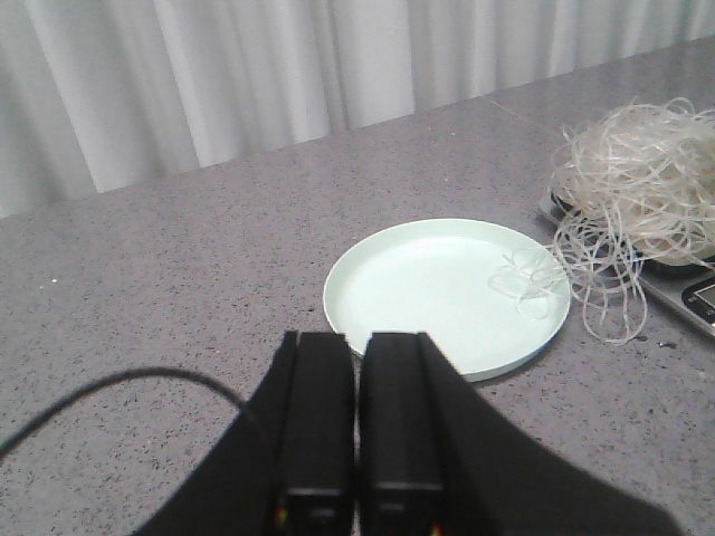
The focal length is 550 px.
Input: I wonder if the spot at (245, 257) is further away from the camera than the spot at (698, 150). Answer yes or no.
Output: yes
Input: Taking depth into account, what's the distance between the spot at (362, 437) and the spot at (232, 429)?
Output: around 21 mm
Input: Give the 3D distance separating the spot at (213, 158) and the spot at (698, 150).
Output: around 533 mm
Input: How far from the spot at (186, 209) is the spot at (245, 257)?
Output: around 138 mm
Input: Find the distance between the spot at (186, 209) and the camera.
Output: around 614 mm
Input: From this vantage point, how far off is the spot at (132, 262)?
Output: around 535 mm
